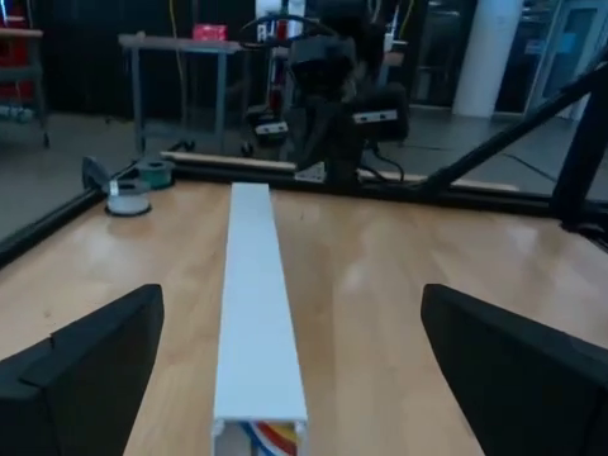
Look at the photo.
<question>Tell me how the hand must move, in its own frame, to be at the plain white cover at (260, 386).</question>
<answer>left: 1.1 centimetres / down: 10.8 centimetres / forward: 9.4 centimetres</answer>
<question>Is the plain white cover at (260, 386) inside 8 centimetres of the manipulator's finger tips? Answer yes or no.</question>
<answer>no</answer>
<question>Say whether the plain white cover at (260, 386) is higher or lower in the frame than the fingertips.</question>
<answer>lower</answer>
